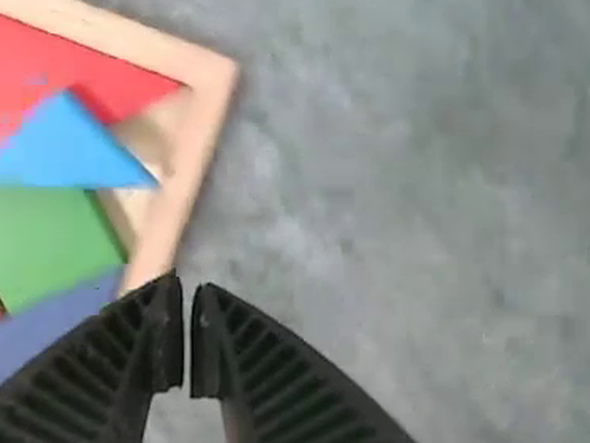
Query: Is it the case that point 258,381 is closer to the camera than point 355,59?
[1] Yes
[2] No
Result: [1] Yes
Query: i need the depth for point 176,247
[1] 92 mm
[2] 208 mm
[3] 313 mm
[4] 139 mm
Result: [2] 208 mm
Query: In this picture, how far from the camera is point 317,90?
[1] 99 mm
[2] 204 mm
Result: [2] 204 mm
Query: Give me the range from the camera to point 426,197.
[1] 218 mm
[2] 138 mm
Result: [1] 218 mm
